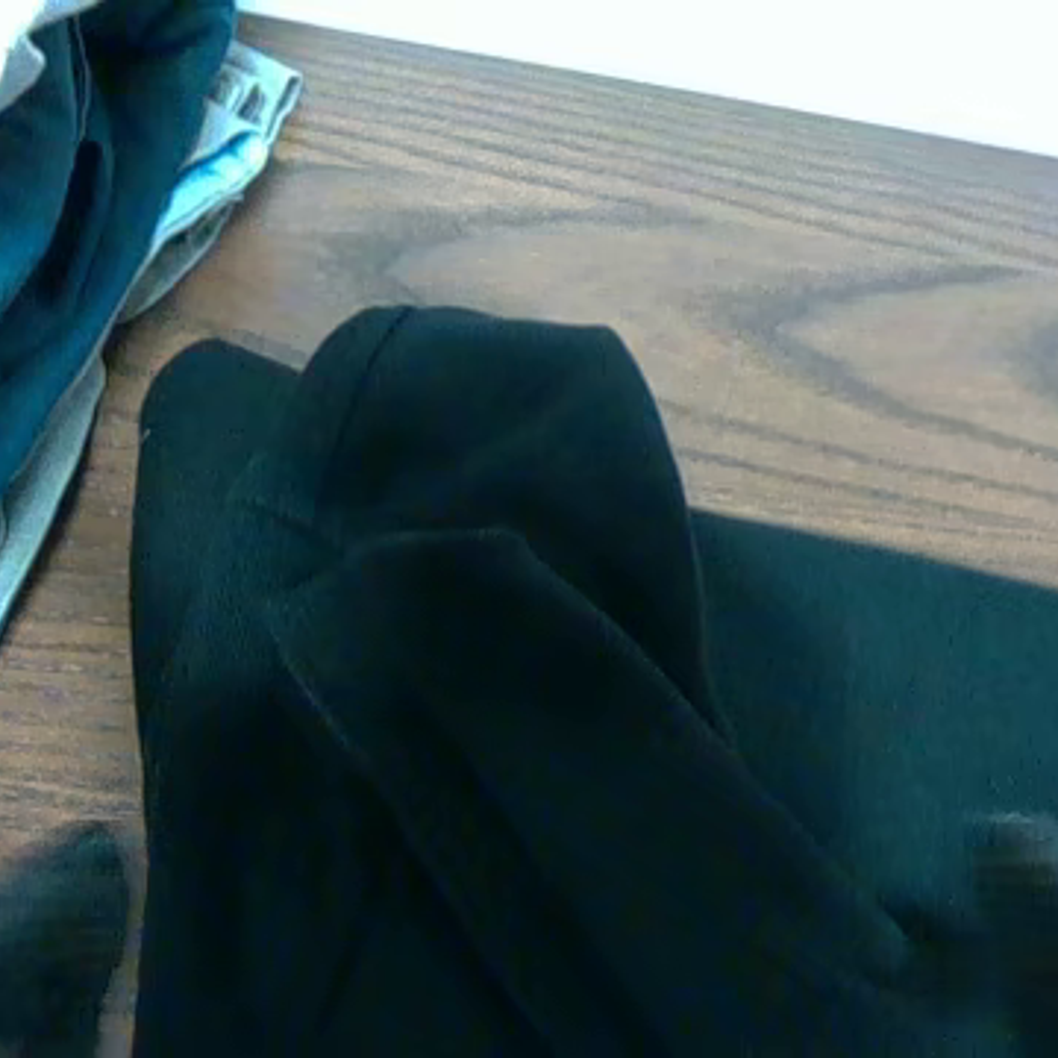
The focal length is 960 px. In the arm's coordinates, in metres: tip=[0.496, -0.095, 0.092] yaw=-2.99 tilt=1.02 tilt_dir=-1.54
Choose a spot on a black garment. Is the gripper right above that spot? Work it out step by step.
Black garment: at (756, 724)
Spot straight below the gripper: (439, 979)
Gap right in the image ≈ 0.067 m
Gap up in the image ≈ 0.055 m
Image right, in the arm's axes = (cos(yaw), sin(yaw)) = (cos(-2.99), sin(-2.99)) = (-0.989, -0.151)
Image up, in the arm's axes = (-sin(yaw), cos(yaw)) = (0.151, -0.989)
Move = gap right × image right + gap up × image up = 0.067 × (-0.989, -0.151) + 0.055 × (0.151, -0.989) = (-0.058, -0.065) m
Target = tip + move = (0.496, -0.095) + (-0.058, -0.065) = (0.438, -0.160) m
Distance to move = √((-0.058)² + (-0.065)²) = 0.087 m
Lined up (within 0.02 m)? 0.087 ≥ 0.02, so no
